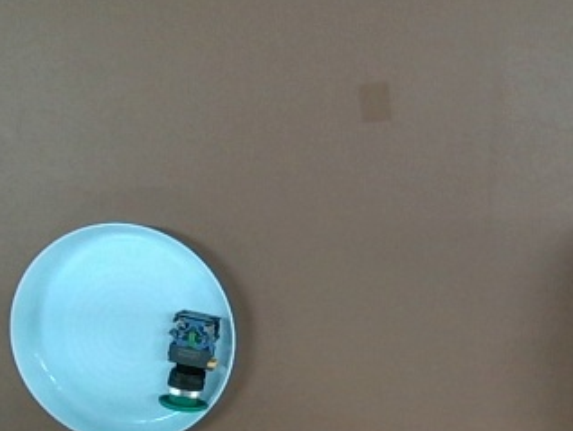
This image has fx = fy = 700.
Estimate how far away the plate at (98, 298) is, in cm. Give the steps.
Physical size ≈ 18.2 cm
Edges: (11, 334), (233, 334)
Size in pixels = 233 − 11 = 222 px
Distance from the camera = focal length × physical size / size in pixels = 700 × 18.2 / 222 = 57.4 cm
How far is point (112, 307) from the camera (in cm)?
57.8
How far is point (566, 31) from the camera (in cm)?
53.5
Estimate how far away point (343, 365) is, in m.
0.583
